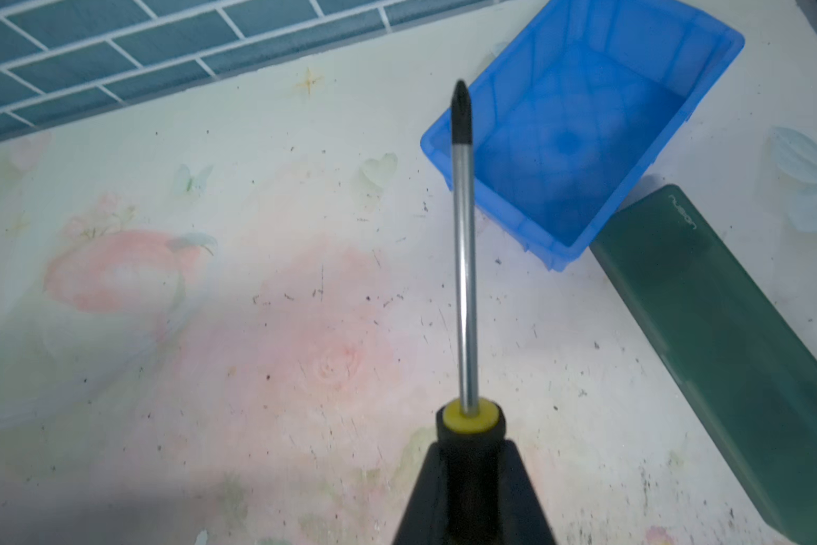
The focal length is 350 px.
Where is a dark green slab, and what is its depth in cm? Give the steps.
Location: (812, 464)
Edges: (692, 408), (791, 329)
Size in pixels = sqrt((791 - 692)^2 + (408 - 329)^2) = 127 px
Physical size ≈ 7.7 cm
Distance = focal length * physical size / size in pixels = 350 * 7.7 / 127 = 21.2 cm
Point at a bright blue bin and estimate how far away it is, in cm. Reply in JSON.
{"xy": [591, 89], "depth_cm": 31.9}
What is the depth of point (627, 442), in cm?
23.4
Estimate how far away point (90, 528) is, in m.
0.265
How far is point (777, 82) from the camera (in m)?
0.299
